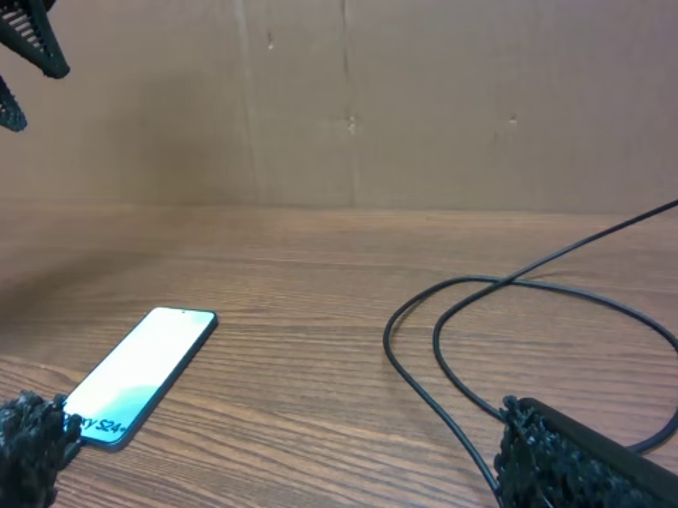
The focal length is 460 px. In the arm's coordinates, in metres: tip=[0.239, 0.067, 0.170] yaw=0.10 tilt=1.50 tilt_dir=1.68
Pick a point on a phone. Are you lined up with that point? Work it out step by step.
Phone: pixel (119, 392)
Spot straight below the gripper: below the image
Offset right in the image ≈ -0.156 m
Offset up in the image ≈ 0.197 m
Image right, in the arm's axes = (cos(yaw), sin(yaw)) = (cos(0.10), sin(0.10)) = (0.995, 0.100)
Image up, in the arm's axes = (-sin(yaw), cos(yaw)) = (-0.100, 0.995)
Move = offset right · image right + offset up · image up = -0.156 · (0.995, 0.100) + 0.197 · (-0.100, 0.995) = (-0.175, 0.180) m
New position = tip + move = (0.239, 0.067) + (-0.175, 0.180) = (0.064, 0.247) m
Distance to move = √((-0.175)² + 0.180²) = 0.251 m
Lined up (within 0.02 m)? 0.251 ≥ 0.02, so no
